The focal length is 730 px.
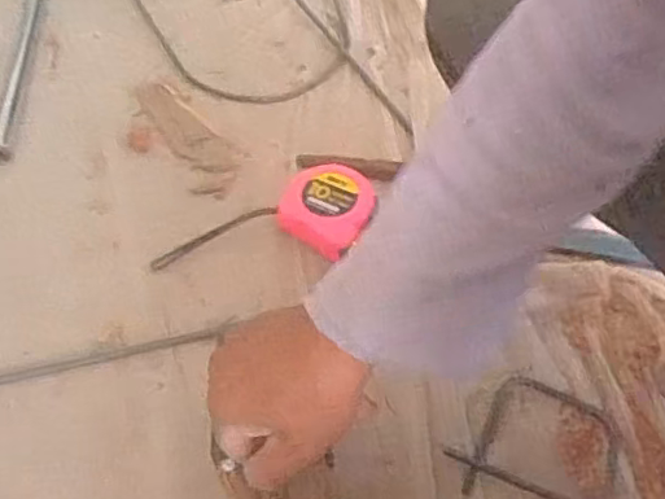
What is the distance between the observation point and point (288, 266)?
25.98 inches

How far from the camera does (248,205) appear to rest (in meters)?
0.728

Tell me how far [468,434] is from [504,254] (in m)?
0.256

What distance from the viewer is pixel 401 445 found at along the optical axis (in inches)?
22.06

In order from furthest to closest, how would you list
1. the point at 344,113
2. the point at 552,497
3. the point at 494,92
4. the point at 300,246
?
the point at 344,113
the point at 300,246
the point at 552,497
the point at 494,92

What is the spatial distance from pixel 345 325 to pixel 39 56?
65.7cm

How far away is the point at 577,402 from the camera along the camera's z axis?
0.591 meters

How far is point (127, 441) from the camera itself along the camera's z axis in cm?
56.3

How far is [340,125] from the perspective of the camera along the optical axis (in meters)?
0.797

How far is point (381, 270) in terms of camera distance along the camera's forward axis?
357 mm

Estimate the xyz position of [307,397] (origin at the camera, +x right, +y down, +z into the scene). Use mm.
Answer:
(-13, 76, 374)

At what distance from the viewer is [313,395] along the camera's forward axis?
14.73 inches

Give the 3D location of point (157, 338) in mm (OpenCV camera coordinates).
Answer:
(-151, 77, 620)

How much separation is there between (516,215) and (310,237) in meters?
0.351

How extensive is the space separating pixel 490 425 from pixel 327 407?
9.52 inches

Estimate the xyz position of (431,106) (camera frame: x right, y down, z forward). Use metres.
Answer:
(0.110, -0.159, 0.816)

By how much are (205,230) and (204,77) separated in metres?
0.244

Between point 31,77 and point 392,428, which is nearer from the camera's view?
point 392,428

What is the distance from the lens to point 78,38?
86.4 cm

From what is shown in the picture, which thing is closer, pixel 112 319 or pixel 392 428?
pixel 392 428

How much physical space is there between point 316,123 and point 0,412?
1.426 ft

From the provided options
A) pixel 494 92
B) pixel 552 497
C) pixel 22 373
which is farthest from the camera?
pixel 22 373

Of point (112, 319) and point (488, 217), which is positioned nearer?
point (488, 217)
